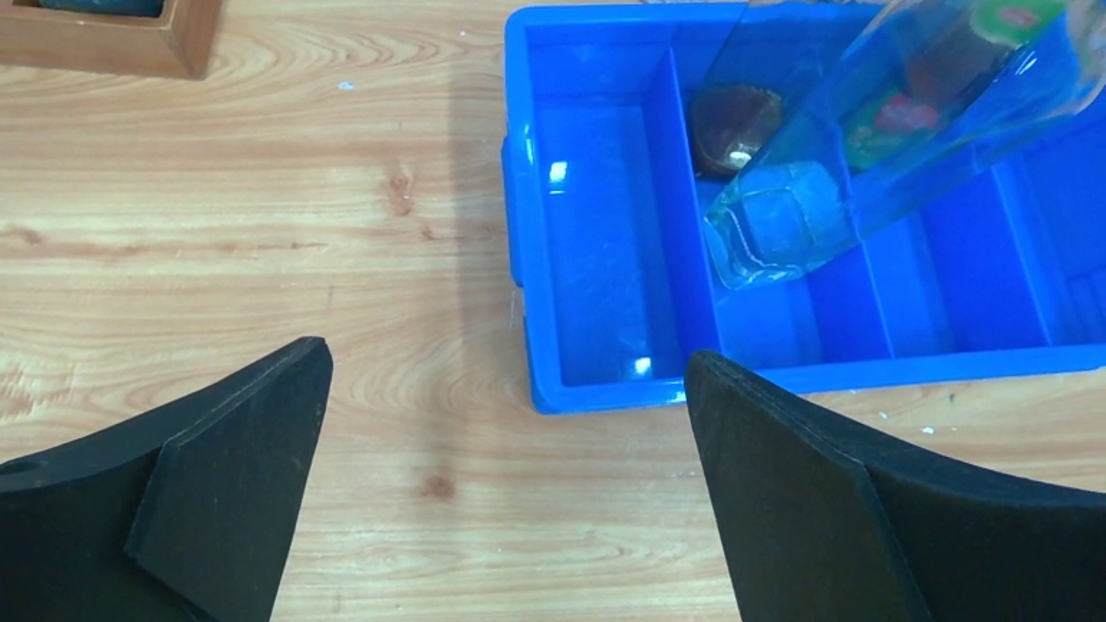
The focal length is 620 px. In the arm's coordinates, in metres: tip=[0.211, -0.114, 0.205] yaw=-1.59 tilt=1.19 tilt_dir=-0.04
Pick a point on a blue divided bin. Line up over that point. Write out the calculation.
Blue divided bin: at (964, 299)
Going straight down, the gripper lands at: (484, 431)
Offset right in the image ≈ 0.269 m
Offset up in the image ≈ 0.076 m
Image right, in the arm's axes = (cos(yaw), sin(yaw)) = (cos(-1.59), sin(-1.59)) = (-0.019, -1.000)
Image up, in the arm's axes = (-sin(yaw), cos(yaw)) = (1.000, -0.019)
Move = offset right × image right + offset up × image up = 0.269 × (-0.019, -1.000) + 0.076 × (1.000, -0.019) = (0.071, -0.270) m
Target = tip + move = (0.211, -0.114) + (0.071, -0.270) = (0.282, -0.384) m
Length of the move = √(0.071² + (-0.270)²) = 0.279 m
Lined up before the move (within 0.02 m)? 0.279 ≥ 0.02, so no
